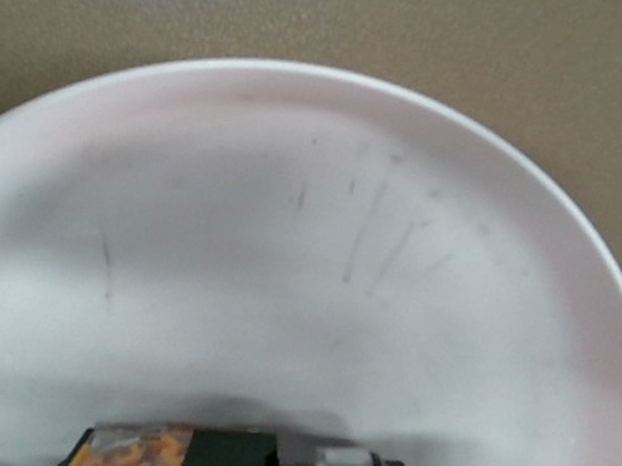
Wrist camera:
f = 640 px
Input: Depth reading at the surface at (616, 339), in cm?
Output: 13.9 centimeters
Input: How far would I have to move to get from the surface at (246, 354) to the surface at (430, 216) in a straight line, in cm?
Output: 5.1 centimeters
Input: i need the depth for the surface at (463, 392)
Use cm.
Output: 15.3 centimeters
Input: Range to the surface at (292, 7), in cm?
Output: 13.1 centimeters
